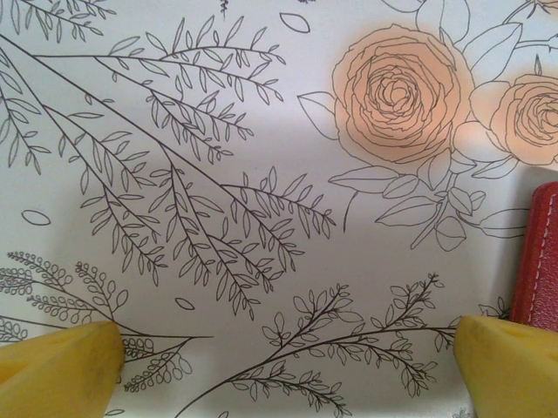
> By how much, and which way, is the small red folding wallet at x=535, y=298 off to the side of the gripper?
66 mm right.
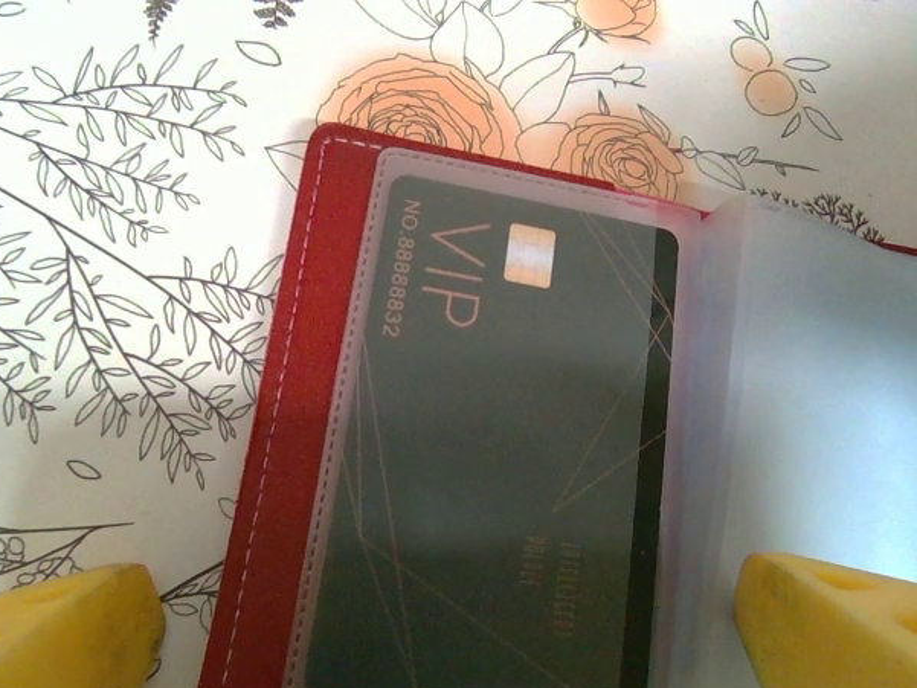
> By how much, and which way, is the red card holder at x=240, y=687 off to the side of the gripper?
30 mm left.
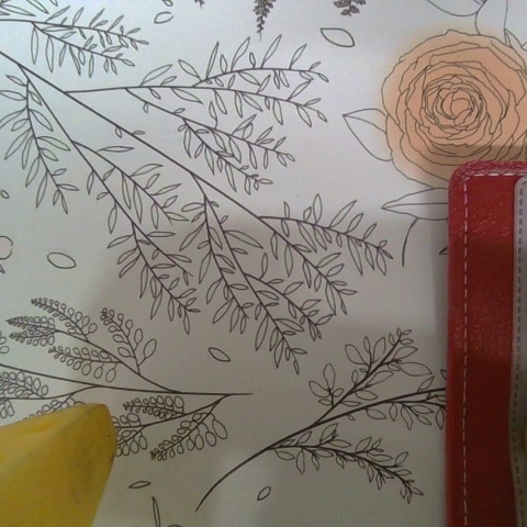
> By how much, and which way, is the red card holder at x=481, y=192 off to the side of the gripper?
34 mm right.
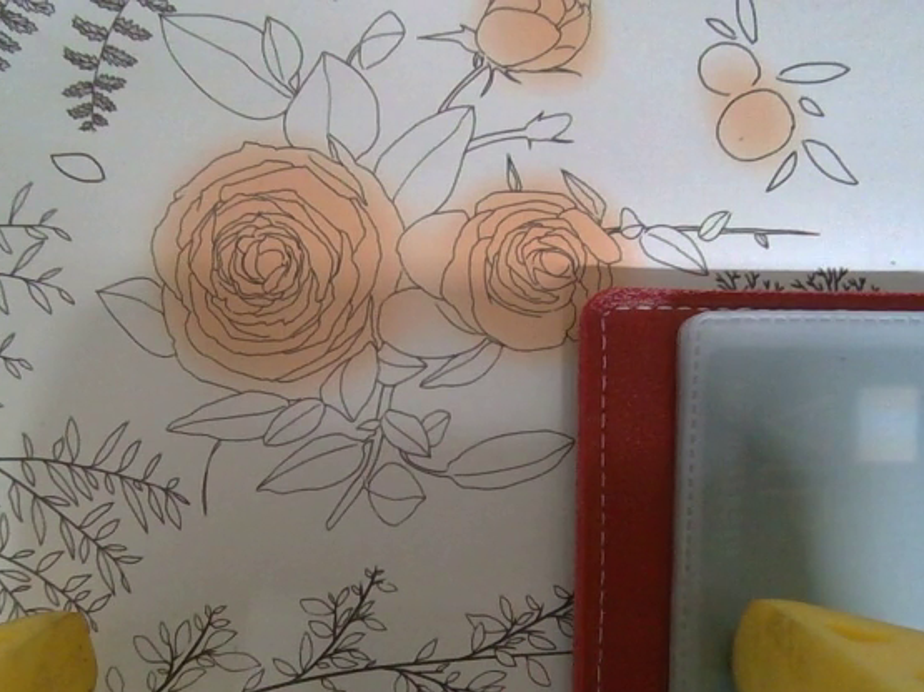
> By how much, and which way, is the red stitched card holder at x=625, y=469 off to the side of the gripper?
31 mm right.
